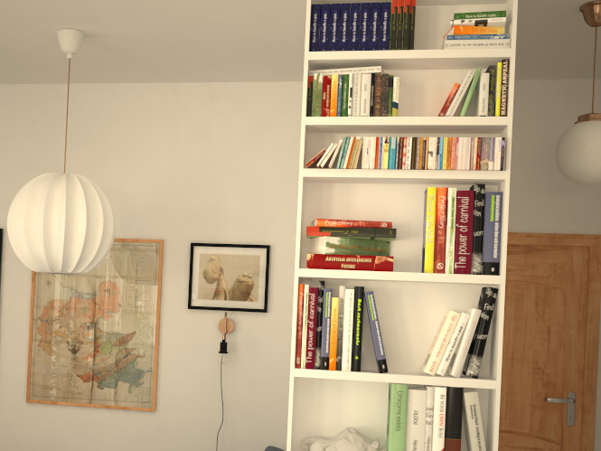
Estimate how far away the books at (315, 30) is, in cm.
297.0
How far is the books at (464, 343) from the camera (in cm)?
285.5
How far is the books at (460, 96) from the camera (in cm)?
288.0
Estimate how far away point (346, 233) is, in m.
2.929
